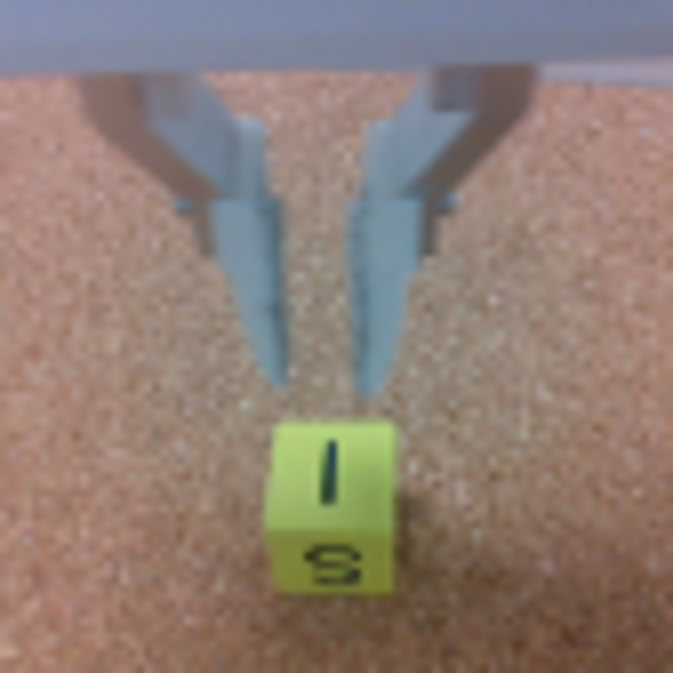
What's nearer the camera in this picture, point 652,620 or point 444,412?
point 652,620
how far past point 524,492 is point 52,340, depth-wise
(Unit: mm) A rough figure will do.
41
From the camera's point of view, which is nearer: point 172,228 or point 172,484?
point 172,484
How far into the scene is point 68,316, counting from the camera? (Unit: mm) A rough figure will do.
312
